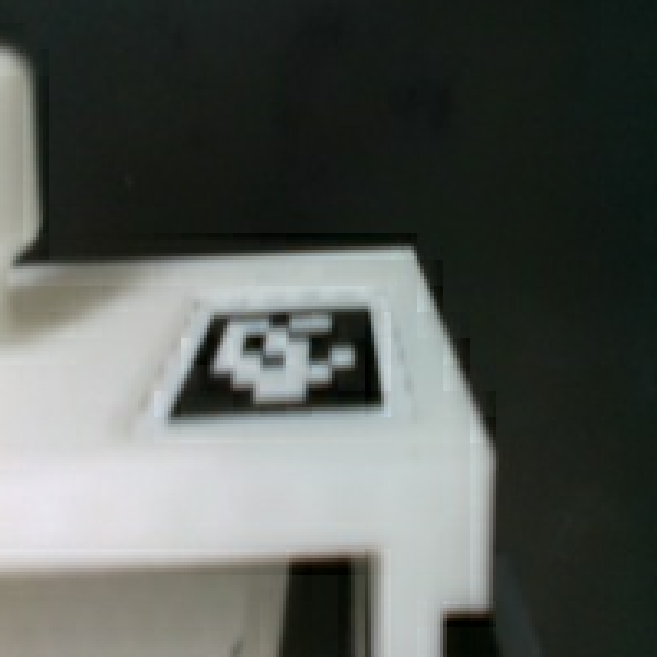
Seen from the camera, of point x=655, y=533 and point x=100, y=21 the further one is point x=655, y=533.
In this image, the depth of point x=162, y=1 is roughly 5 inches.
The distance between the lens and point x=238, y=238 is 5 inches.
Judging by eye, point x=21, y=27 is 5 inches from the camera.
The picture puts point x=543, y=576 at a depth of 6 inches.
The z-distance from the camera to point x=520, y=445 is 5 inches.
